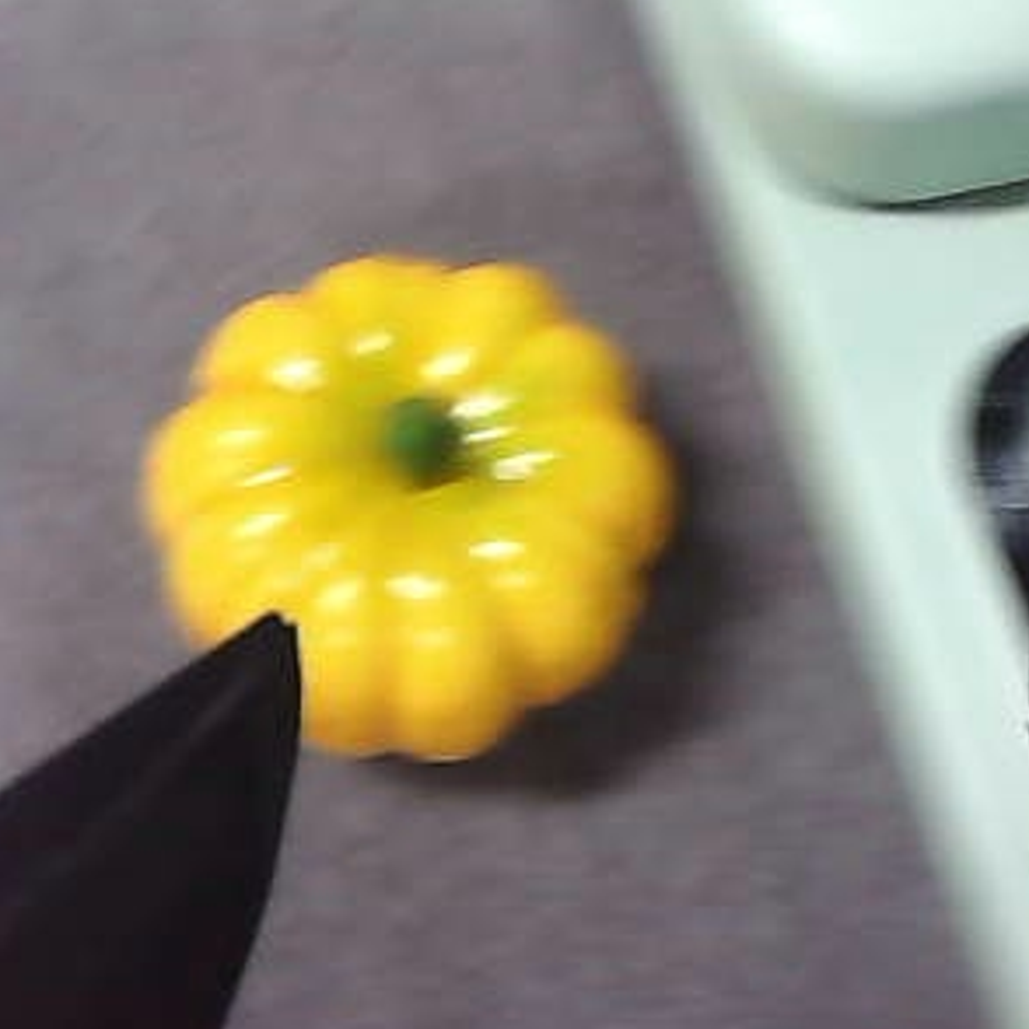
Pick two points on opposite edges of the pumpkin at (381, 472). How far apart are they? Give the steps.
Physical size ≈ 8.2 cm
Edges: (222, 322), (600, 677)
Size in pixels = √((600 − 222)² + (677 − 322)²) = 519 px
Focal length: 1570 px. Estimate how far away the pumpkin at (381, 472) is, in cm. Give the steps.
Distance from the camera = focal length × physical size ÷ size in pixels = 1570 × 8.2 ÷ 519 = 24.8 cm
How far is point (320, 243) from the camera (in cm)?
31.2
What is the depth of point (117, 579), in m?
0.28
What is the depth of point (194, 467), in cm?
24.0
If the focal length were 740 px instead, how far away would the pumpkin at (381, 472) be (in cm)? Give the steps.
Distance from the camera = focal length × physical size ÷ size in pixels = 740 × 8.2 ÷ 519 = 11.7 cm
